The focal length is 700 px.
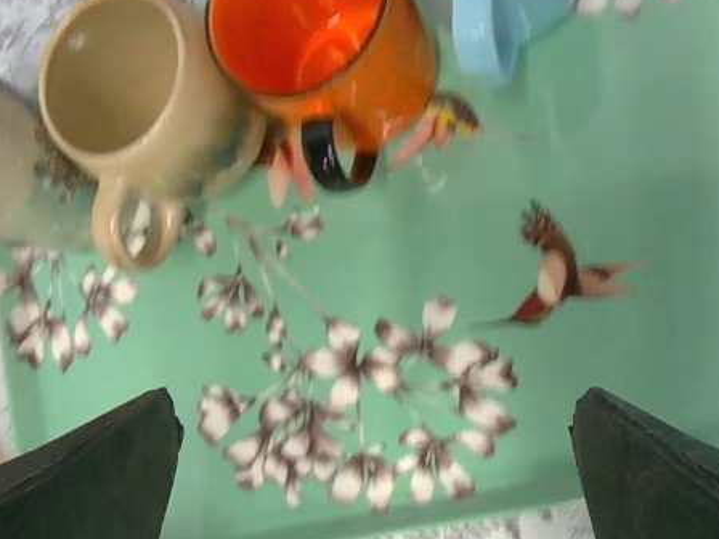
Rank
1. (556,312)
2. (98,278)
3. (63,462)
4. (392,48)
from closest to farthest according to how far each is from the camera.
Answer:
(63,462) < (392,48) < (556,312) < (98,278)

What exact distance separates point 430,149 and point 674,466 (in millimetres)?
280

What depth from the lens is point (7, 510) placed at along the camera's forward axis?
83 millimetres

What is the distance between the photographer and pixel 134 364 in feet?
1.35

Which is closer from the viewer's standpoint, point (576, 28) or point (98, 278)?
point (576, 28)

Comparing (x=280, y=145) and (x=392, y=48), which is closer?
(x=392, y=48)

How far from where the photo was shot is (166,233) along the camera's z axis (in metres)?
0.37

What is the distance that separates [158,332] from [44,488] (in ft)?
1.07

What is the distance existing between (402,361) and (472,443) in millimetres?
54

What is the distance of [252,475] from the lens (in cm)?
37.2

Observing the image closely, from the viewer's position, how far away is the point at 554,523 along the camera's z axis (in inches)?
12.44

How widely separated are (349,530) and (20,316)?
0.25 m

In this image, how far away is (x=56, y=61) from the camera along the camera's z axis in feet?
1.15

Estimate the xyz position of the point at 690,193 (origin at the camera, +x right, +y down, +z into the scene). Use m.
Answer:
(0.150, -0.034, 0.311)

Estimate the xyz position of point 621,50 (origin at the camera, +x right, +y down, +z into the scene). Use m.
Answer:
(0.125, -0.103, 0.333)

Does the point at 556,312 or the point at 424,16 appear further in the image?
the point at 424,16

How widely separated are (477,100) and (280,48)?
4.10 inches

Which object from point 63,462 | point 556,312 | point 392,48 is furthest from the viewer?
point 556,312

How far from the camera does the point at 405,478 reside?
0.34m

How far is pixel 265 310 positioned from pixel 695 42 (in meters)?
0.25

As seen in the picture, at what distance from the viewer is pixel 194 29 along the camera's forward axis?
12.82 inches

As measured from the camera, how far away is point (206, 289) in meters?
0.40

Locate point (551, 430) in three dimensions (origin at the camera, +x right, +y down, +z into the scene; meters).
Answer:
(0.090, 0.076, 0.319)
